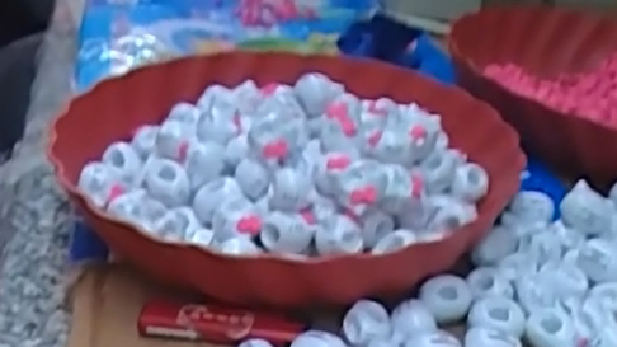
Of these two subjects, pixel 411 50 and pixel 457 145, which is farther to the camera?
pixel 411 50

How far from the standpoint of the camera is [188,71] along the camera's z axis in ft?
1.743

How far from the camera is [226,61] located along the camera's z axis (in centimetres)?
53.4

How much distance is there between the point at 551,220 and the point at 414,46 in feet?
0.923

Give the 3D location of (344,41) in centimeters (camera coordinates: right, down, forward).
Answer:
(2.9, -10.5, 69.4)

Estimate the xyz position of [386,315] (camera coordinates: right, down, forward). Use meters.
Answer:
(0.035, 0.064, 0.393)

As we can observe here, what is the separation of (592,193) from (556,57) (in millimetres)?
261

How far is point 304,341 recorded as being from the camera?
0.370 m

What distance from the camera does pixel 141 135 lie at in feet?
1.662

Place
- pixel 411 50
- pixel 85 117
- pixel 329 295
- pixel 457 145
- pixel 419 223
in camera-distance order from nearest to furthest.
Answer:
pixel 329 295
pixel 419 223
pixel 85 117
pixel 457 145
pixel 411 50

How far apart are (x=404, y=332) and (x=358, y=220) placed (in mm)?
55

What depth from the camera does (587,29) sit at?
2.266 feet

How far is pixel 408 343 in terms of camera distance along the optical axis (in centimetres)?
37.6

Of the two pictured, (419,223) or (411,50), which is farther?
(411,50)

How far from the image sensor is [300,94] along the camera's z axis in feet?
1.568

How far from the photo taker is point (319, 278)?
36.8 cm

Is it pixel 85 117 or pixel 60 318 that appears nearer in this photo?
pixel 60 318

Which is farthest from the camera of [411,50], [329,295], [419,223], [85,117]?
[411,50]

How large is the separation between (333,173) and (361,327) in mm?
73

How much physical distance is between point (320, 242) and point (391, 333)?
0.052m

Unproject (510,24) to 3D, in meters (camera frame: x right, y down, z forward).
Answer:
(0.159, -0.117, 0.678)

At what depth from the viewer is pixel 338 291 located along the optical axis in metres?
0.380

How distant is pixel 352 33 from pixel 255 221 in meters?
0.327
